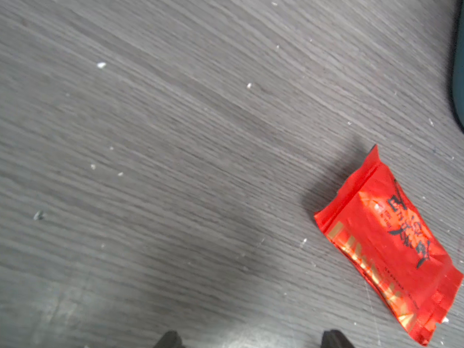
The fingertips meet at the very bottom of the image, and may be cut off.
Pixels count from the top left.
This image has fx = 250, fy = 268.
1. how far till the fingertips are even with the crinkled red tea bag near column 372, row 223
A) 4.9 cm B) 12.0 cm C) 7.6 cm
A
2. Looking at the wrist feed, should the fingers be moved up or down to point at the crinkled red tea bag?
A) down B) up
B
3. What lateral offset separates the crinkled red tea bag from the gripper's fingertips?
A) left 6.6 cm B) right 6.6 cm
B
